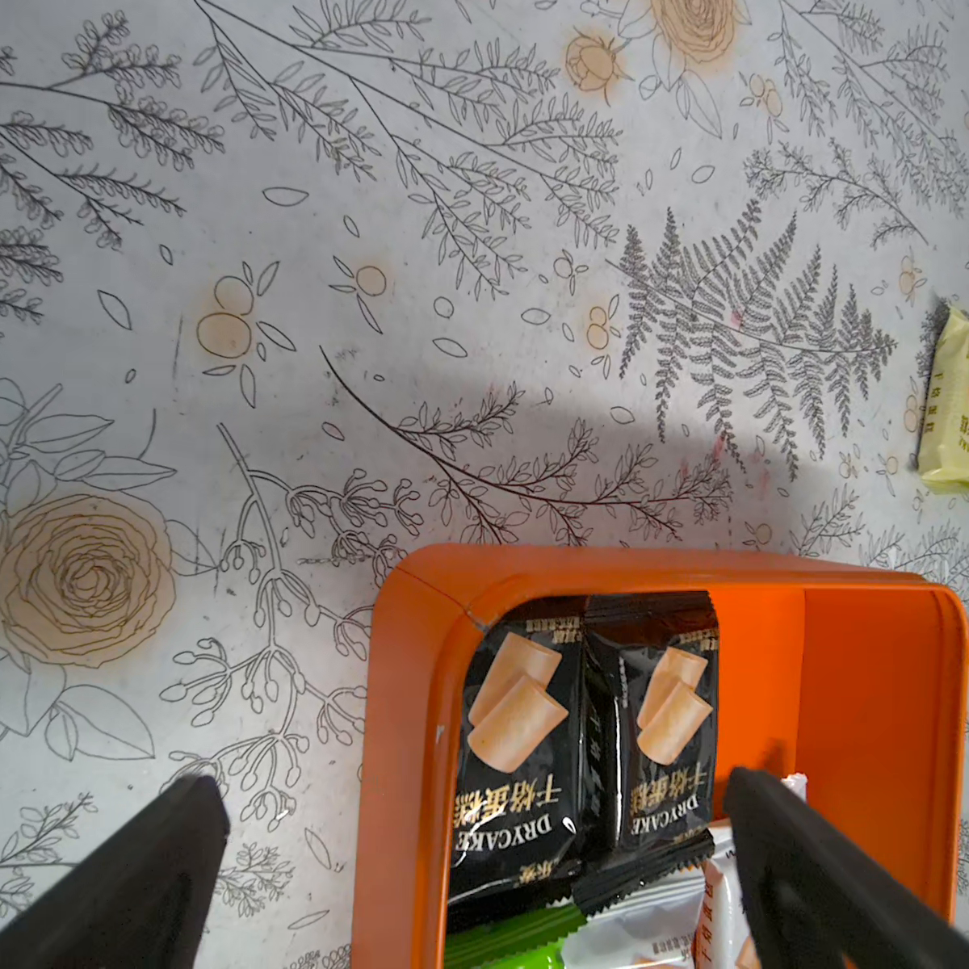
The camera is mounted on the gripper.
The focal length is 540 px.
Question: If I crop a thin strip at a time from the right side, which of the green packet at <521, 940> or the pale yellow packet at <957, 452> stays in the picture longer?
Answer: the green packet

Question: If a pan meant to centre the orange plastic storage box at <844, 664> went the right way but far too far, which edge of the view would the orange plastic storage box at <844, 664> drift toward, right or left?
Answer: left

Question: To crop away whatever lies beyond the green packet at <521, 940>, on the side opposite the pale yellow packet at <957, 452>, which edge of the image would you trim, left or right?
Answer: left

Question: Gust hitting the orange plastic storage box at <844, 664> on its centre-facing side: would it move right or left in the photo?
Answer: right

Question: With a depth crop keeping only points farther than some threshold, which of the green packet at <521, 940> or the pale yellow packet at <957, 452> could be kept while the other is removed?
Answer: the pale yellow packet

